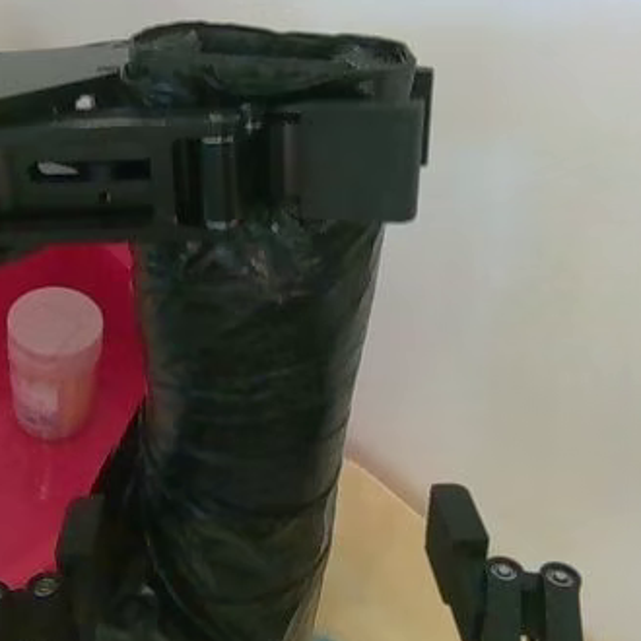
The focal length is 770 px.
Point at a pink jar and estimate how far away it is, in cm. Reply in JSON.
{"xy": [55, 323], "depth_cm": 39.2}
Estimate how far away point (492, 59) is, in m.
0.272
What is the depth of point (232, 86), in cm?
11.6
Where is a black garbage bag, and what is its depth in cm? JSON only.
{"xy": [220, 484], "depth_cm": 15.3}
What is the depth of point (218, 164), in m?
0.112
